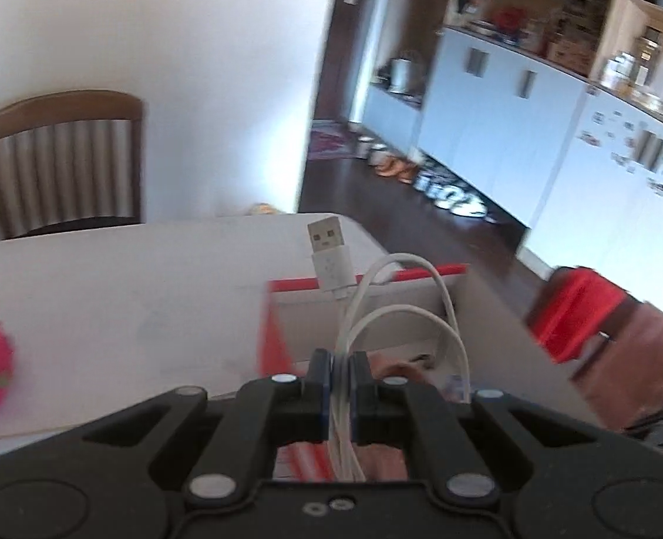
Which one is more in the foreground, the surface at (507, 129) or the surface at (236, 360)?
the surface at (236, 360)
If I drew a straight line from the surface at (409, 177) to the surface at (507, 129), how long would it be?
0.7 m
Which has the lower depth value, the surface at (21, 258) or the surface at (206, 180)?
the surface at (21, 258)
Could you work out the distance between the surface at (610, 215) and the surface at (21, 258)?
2.0 m
